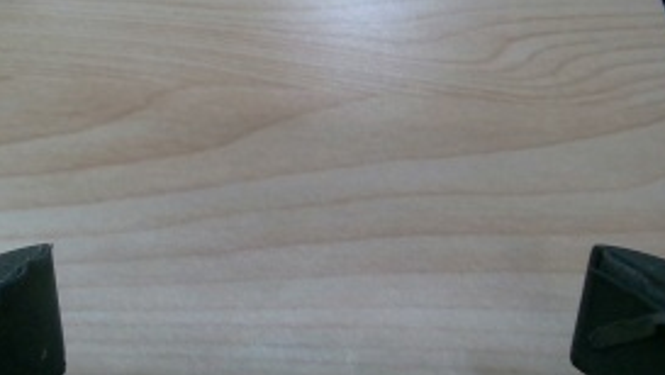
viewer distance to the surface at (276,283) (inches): 4.7
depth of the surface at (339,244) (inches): 5.0
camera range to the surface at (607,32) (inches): 6.7
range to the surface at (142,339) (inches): 4.4
